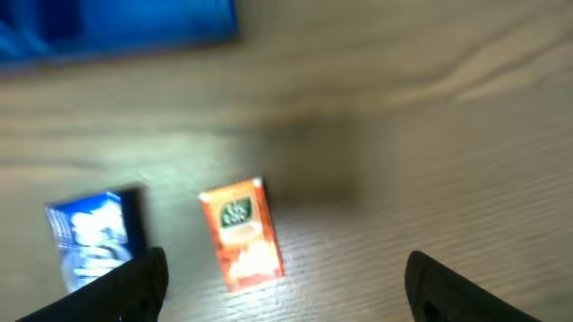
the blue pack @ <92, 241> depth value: 172 mm
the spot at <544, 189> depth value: 250 mm
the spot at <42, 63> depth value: 185 mm
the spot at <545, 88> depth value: 253 mm
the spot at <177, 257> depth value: 195 mm
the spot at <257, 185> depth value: 200 mm
